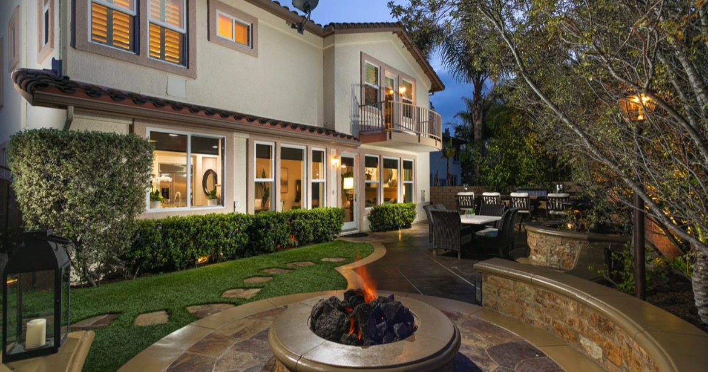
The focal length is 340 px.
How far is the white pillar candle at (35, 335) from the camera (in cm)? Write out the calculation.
Edge pixels: (35, 318), (35, 348)
Real size: about 18.9 cm
Apparent size = 348 - 318 = 30 px
Distance = focal length * real size / apparent size = 340 * 18.9 / 30 = 214.2 cm
